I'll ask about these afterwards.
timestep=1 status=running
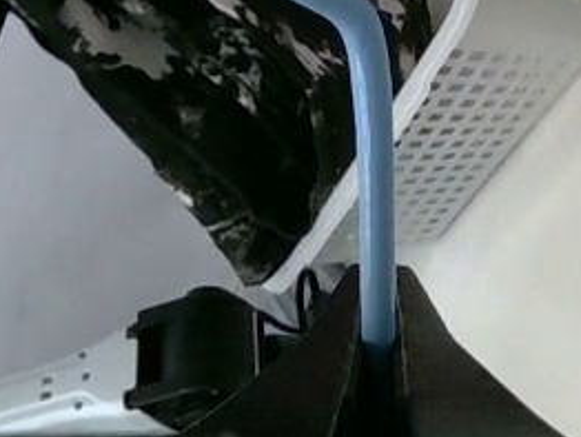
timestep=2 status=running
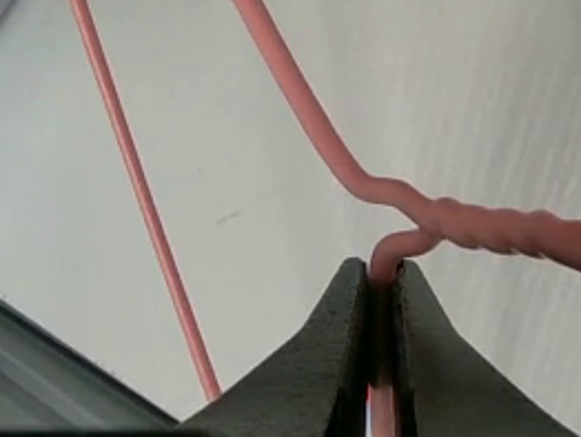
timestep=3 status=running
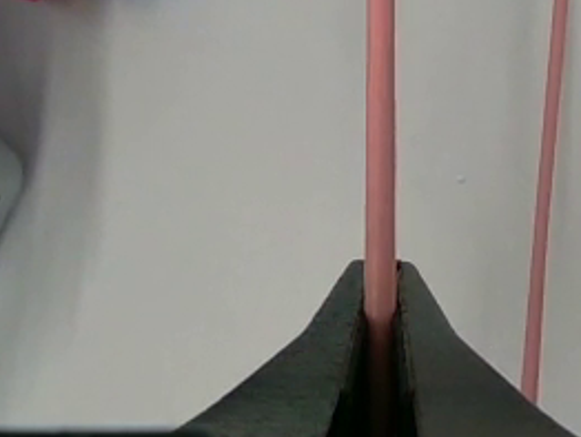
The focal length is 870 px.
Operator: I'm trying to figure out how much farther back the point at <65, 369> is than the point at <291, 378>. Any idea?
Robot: 0.312 meters
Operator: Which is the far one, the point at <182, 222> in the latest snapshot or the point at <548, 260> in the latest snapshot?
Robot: the point at <182, 222> in the latest snapshot
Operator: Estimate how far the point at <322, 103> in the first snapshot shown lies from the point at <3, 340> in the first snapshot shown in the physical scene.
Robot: 0.512 meters
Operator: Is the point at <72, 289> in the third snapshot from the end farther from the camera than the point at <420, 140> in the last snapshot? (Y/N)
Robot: Y
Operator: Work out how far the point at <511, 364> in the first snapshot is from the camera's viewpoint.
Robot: 0.457 meters
